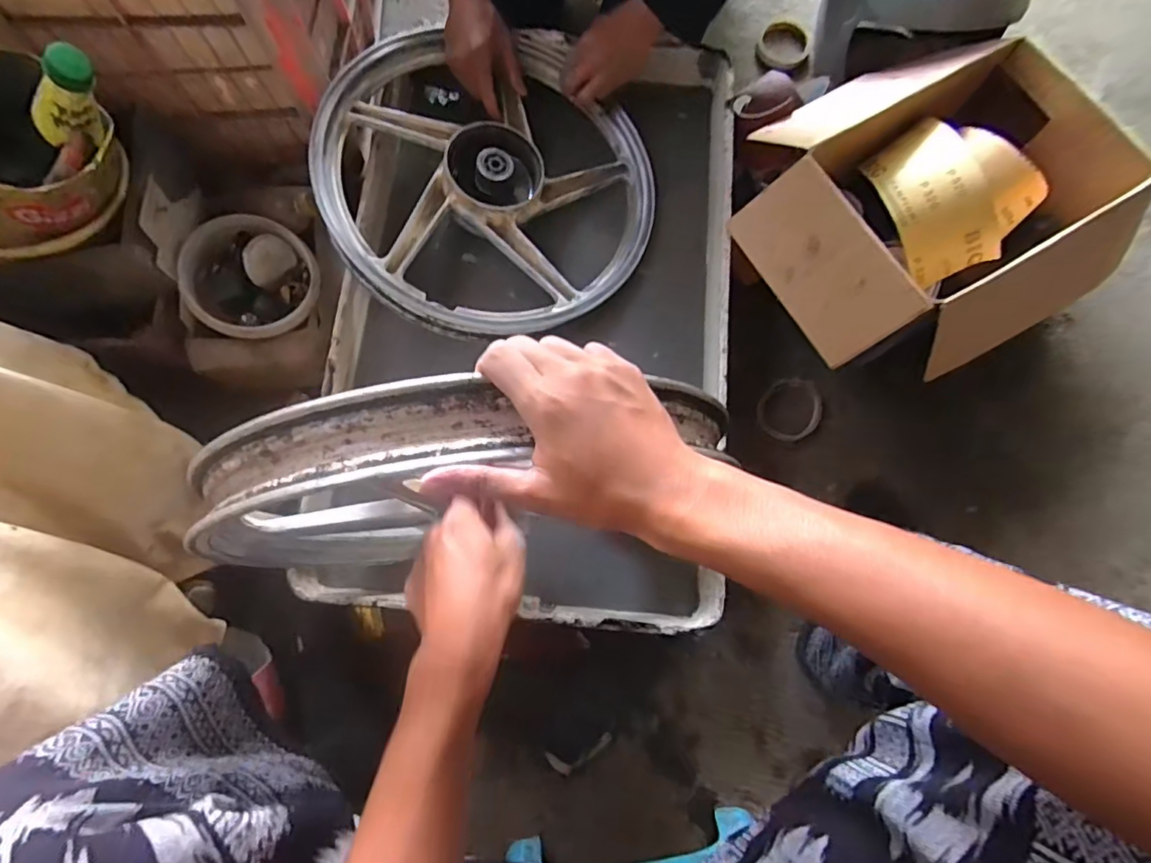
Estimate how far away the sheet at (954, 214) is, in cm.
63.5
